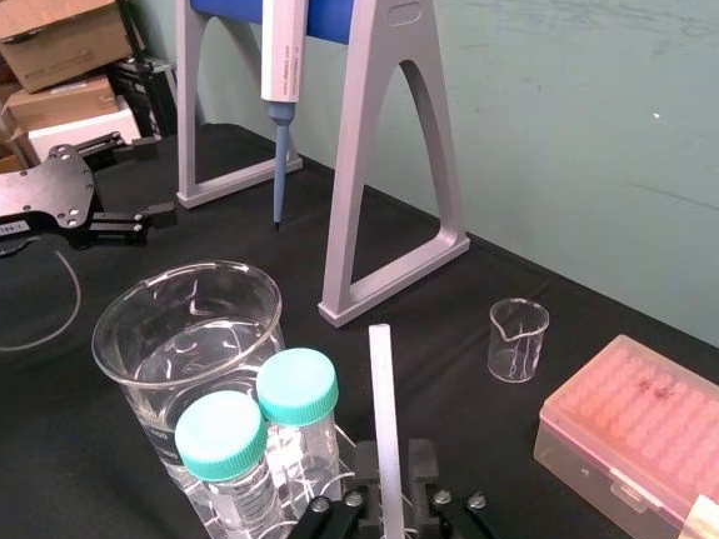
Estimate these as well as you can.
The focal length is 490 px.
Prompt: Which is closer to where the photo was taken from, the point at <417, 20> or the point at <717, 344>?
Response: the point at <417, 20>

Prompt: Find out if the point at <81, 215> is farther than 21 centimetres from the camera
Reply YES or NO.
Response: YES

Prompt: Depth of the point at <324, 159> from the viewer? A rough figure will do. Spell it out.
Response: one hundred eleven centimetres

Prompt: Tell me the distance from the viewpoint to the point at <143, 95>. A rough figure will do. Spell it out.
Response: one hundred fifty-five centimetres

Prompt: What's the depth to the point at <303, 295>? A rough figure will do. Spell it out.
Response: forty-four centimetres

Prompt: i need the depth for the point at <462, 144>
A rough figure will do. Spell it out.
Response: eighty centimetres

